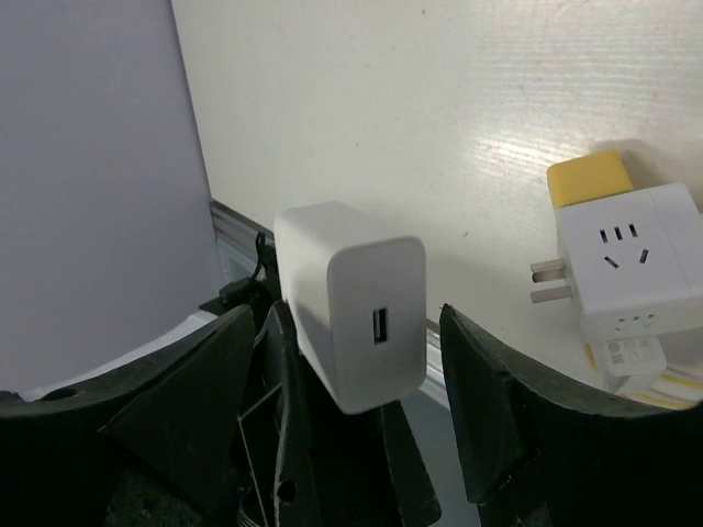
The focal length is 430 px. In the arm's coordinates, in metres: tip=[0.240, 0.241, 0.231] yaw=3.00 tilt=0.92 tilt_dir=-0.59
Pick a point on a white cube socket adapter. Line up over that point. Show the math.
White cube socket adapter: pixel (631, 247)
Going straight down, the gripper lands at: (344, 315)
Offset right in the picture ≈ 0.042 m
Offset up in the picture ≈ -0.003 m
Picture right, in the arm's axes = (cos(yaw), sin(yaw)) = (cos(3.00), sin(3.00)) = (-0.990, 0.141)
Picture up, in the arm's axes = (-sin(yaw), cos(yaw)) = (-0.141, -0.990)
Move = offset right × picture right + offset up × picture up = 0.042 × (-0.990, 0.141) + (-0.003) × (-0.141, -0.990) = (-0.041, 0.009) m
New position = tip + move = (0.240, 0.241) + (-0.041, 0.009) = (0.199, 0.250) m
Length of the move = √((-0.041)² + 0.009²) = 0.042 m
Already lined up (within 0.02 m)? 0.042 ≥ 0.02, so no
